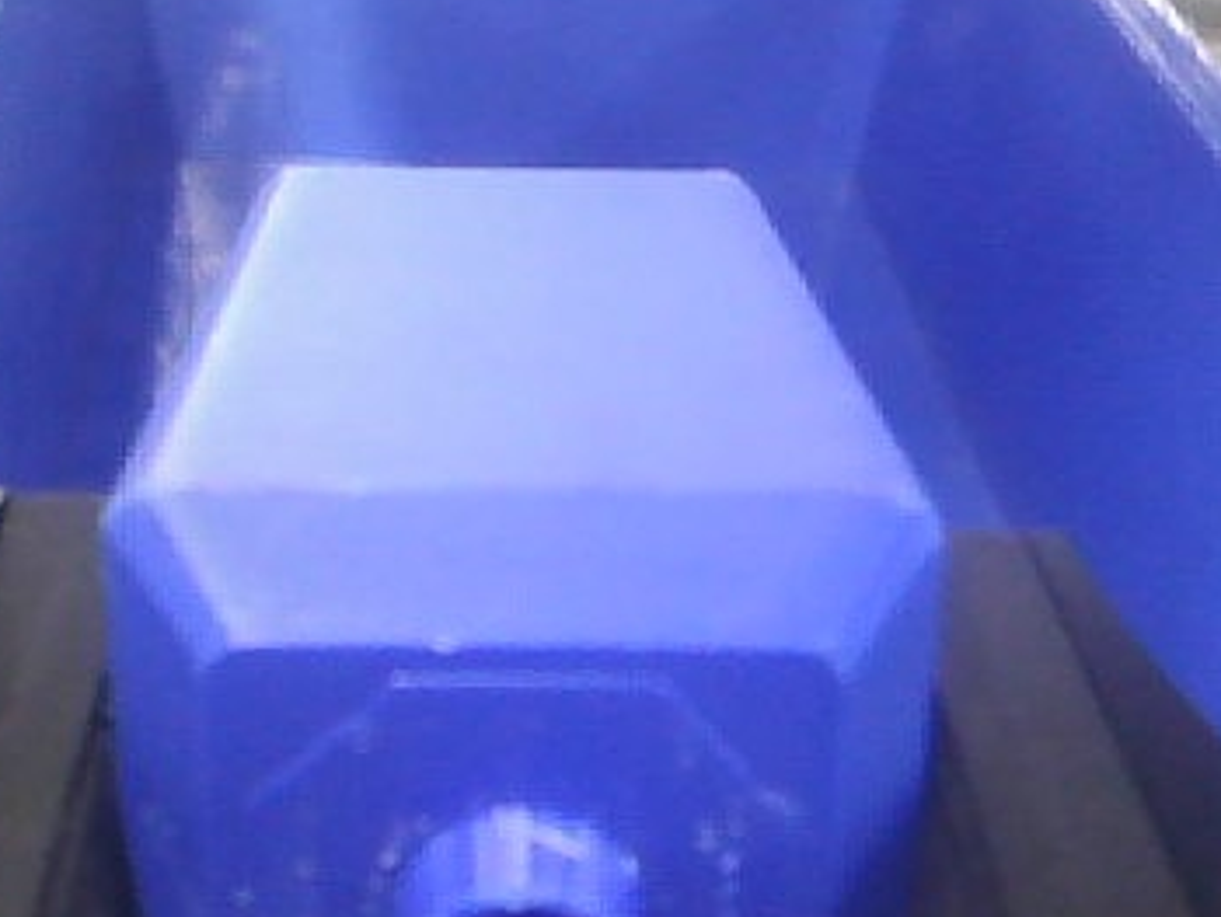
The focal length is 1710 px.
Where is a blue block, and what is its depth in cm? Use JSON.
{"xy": [525, 528], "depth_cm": 8.3}
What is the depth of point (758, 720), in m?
0.08
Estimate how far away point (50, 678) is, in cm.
9.2
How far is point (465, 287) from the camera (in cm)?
10.6
